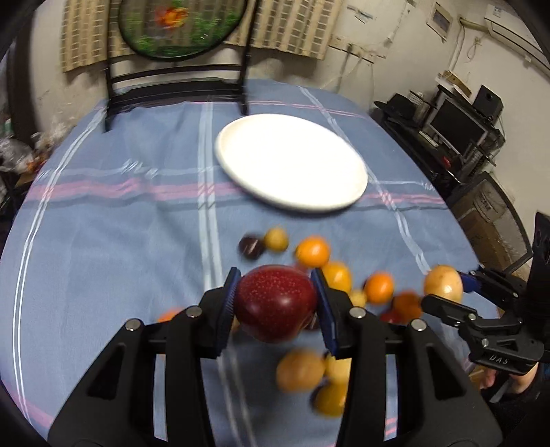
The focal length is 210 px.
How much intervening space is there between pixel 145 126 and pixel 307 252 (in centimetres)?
39.5

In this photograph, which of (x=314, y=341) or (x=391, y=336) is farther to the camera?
(x=314, y=341)

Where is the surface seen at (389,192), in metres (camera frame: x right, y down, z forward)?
(0.222, -0.051, 0.364)

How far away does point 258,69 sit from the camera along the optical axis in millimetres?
940

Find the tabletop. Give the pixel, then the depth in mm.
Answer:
(103,248), 190 mm

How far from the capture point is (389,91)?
1.13m

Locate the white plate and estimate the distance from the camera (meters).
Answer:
[292, 162], 0.355 meters

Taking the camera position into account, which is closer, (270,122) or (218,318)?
(218,318)

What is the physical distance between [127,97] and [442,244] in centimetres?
76.8

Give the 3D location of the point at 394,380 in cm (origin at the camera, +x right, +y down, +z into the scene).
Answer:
(13.7, 18.6, 15.9)

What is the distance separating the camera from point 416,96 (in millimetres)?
1045

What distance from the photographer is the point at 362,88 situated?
1.11 m

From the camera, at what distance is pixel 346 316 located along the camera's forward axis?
75 millimetres

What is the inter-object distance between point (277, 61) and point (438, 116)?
3.883ft

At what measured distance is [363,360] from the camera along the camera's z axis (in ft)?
0.17

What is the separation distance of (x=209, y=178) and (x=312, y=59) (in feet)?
3.58

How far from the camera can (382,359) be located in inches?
1.93

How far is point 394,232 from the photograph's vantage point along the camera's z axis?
1.001 feet

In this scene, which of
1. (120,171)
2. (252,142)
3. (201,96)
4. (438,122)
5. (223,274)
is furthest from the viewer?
(438,122)

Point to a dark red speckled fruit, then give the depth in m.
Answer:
[276,303], 0.084 m
